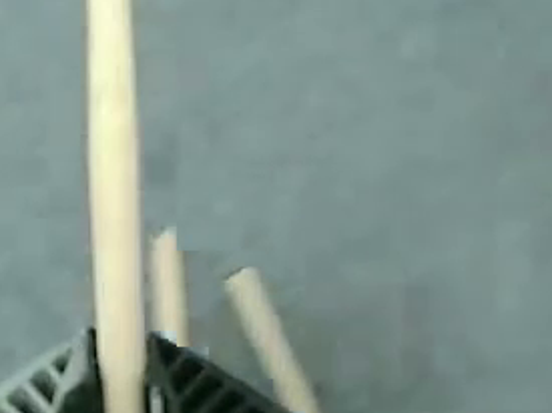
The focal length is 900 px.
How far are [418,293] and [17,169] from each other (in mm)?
146

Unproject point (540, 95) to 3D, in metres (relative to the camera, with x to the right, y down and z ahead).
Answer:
(0.106, -0.044, 0.377)

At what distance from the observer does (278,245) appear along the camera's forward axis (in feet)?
1.01

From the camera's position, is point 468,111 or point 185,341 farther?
point 468,111

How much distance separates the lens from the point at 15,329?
0.861ft

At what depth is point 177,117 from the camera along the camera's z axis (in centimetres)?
30.8

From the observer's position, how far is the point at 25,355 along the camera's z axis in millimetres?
262

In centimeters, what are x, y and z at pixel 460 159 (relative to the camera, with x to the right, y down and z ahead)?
(6.9, -1.8, 35.1)

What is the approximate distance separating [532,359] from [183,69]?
164 mm

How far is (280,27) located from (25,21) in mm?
93

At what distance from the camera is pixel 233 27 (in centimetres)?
32.8

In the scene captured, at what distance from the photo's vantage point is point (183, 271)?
0.29 m

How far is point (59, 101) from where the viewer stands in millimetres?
291

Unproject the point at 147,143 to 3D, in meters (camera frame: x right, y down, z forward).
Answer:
(-0.043, -0.021, 0.300)

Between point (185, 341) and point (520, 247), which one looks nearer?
point (185, 341)

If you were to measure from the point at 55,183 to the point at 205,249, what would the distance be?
2.10 inches

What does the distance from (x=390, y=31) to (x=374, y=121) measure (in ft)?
0.13

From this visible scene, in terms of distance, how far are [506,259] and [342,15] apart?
0.363 feet

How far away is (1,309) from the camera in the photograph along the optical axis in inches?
10.34

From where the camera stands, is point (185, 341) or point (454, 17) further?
point (454, 17)

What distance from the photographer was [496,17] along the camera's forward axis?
0.38 metres
